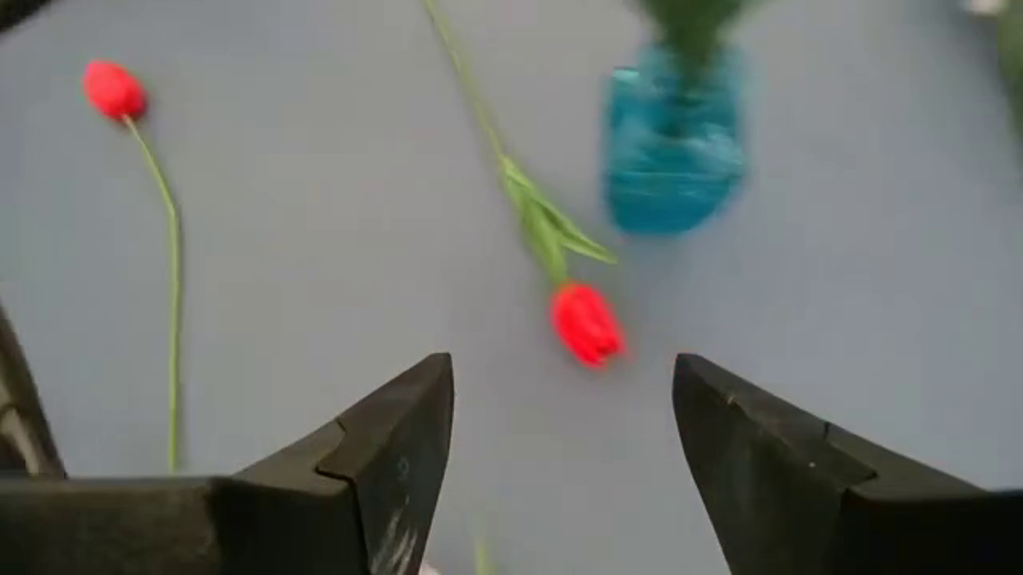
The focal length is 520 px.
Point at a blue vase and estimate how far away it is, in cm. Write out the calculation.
Position in the image: (673, 146)
Edge pixels: (605, 138), (739, 138)
Apparent size = 739 - 605 = 134 px
Actual size ~ 6.6 cm
Depth = focal length * actual size / apparent size = 520 * 6.6 / 134 = 25.6 cm
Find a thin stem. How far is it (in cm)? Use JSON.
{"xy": [130, 122], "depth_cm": 41.3}
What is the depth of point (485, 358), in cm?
32.5
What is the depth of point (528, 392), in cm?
31.6
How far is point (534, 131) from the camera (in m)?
0.373
